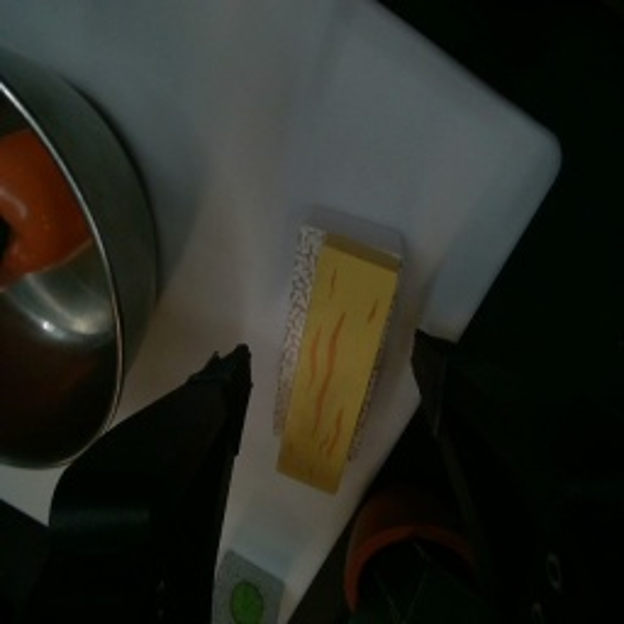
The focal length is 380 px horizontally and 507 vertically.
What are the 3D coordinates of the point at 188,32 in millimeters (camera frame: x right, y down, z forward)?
(-47, -78, 142)

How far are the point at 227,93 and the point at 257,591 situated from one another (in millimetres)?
188

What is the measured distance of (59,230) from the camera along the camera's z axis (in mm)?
130

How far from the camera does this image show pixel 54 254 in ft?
0.434

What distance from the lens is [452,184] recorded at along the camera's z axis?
0.141 metres

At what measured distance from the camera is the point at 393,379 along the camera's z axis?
0.552ft

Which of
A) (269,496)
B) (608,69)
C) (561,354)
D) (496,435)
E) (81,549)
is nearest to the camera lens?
(81,549)

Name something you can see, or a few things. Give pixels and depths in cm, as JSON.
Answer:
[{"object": "small reddish-brown bowl", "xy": [405, 559], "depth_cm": 16.4}]

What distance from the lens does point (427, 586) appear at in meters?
0.152

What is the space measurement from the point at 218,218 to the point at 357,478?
0.371ft

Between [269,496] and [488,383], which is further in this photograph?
[269,496]

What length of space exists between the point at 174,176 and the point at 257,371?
2.90 inches

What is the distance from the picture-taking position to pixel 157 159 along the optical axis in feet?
0.519

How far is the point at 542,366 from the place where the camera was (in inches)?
6.19

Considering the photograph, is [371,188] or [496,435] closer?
[496,435]

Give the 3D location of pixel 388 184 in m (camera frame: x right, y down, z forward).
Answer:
(0.028, -0.036, 0.145)

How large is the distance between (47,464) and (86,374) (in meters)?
0.033

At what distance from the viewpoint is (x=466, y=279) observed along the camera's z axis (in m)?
0.150
